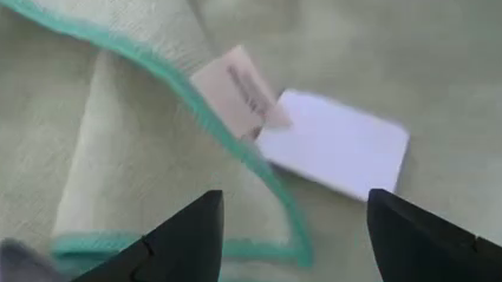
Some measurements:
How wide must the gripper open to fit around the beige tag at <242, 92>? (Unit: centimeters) ~2.5 cm
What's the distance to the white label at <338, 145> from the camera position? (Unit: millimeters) ~145 mm
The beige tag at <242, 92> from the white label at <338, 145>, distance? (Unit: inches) ~1.7 in
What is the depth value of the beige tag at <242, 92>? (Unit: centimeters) ~15.2 cm
